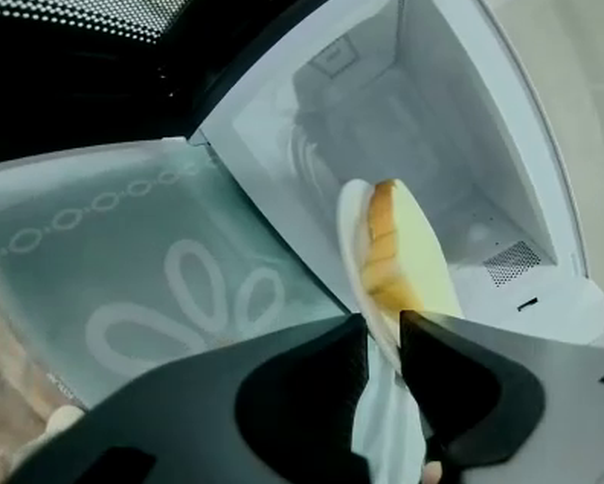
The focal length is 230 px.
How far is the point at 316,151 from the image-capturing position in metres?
0.275

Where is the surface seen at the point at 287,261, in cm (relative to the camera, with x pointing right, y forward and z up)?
(-1.4, 22.7, -1.9)

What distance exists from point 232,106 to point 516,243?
32.2 cm

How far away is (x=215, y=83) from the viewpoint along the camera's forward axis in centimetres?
14.2

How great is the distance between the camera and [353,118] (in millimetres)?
357

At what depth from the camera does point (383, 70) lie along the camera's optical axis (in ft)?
0.960

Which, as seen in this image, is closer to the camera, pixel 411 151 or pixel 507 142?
pixel 507 142

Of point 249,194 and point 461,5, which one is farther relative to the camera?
point 249,194

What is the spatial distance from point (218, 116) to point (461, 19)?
19.3cm

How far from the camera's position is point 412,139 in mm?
341

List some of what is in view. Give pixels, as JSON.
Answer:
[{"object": "plate", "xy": [350, 240]}]

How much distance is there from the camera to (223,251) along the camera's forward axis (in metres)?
0.184

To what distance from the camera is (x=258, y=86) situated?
0.156 metres

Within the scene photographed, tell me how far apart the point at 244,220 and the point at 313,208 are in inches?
2.42

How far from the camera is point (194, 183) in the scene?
0.186 meters

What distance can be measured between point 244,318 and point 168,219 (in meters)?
0.085

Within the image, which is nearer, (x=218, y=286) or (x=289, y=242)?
(x=218, y=286)

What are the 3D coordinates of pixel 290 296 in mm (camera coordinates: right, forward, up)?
(-11, 211, -48)
